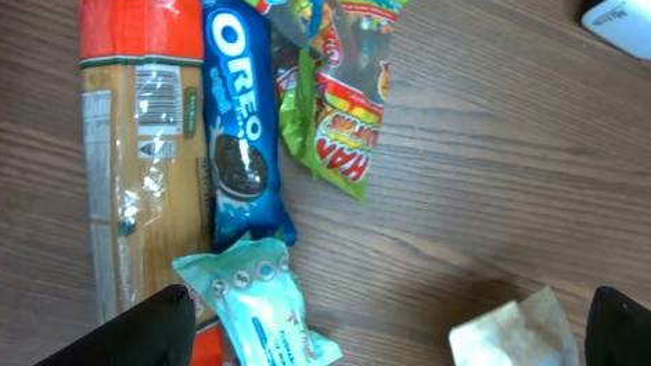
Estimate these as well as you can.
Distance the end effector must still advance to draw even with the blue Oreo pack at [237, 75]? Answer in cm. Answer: 22.3
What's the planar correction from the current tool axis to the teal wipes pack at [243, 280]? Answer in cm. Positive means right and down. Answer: (-9.2, 13.2)
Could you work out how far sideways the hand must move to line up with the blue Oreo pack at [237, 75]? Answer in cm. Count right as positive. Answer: -9.9
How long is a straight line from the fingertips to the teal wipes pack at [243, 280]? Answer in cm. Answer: 22.3
